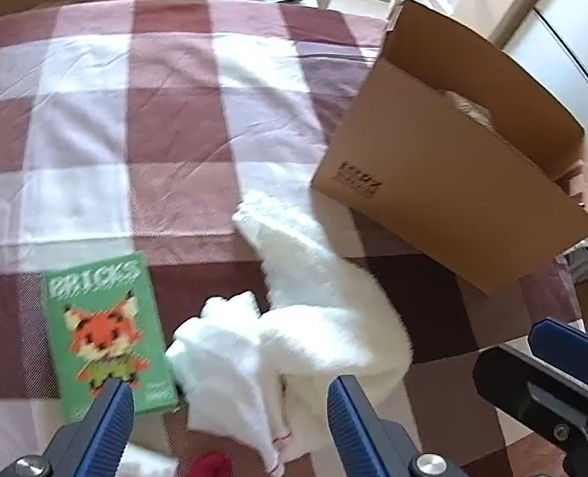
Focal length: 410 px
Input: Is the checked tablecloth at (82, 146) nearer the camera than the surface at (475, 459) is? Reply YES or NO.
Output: NO.
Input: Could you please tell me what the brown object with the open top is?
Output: It is an open cardboard box.
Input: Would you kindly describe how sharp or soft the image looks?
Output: Slightly soft and grainy.
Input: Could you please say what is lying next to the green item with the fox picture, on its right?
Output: A crumpled white cloth is lying to the right of it.
